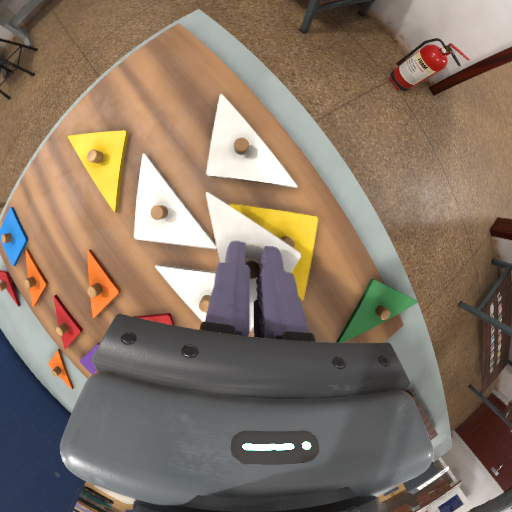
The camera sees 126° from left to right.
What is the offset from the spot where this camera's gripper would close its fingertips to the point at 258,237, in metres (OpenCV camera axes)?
(0.005, -0.017, 0.007)

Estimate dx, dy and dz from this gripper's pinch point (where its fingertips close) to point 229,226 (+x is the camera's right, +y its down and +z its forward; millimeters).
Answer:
(-15, -24, 5)

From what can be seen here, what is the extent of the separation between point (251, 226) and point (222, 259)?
3.0 cm

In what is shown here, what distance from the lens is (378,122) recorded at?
97.2cm

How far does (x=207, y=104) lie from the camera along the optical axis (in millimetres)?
183

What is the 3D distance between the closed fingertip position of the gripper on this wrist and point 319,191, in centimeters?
10.3

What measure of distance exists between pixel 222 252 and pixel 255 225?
2.9 cm

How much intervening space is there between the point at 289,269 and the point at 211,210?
0.226 feet

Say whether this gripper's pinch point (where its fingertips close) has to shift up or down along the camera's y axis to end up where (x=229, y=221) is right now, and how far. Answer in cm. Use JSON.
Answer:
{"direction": "up", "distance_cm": 2.8}

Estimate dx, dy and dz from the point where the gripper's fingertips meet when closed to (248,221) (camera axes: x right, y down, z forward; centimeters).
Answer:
(-0.2, -2.8, 0.5)

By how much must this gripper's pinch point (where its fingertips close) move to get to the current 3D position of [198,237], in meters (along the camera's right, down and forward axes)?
(-0.048, -0.021, 0.048)

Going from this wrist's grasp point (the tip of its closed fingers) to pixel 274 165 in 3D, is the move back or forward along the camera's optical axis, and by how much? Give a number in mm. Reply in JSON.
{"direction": "forward", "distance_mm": 39}

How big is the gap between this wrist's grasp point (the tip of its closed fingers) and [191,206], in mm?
88

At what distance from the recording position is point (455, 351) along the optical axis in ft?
4.405

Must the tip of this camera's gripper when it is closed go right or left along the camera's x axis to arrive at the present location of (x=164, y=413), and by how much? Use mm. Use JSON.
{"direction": "left", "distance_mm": 17}

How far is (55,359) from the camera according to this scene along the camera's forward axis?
0.231 meters

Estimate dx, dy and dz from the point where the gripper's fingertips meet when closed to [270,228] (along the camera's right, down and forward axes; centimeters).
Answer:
(1.6, -2.8, 5.0)

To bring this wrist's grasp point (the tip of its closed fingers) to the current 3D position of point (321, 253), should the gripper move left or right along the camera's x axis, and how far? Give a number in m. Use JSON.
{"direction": "right", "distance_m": 0.066}

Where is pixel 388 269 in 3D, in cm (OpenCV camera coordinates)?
(15.0, 1.5, 23.4)

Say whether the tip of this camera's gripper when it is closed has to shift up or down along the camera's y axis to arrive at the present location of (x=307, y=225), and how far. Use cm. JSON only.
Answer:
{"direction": "up", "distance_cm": 3.2}
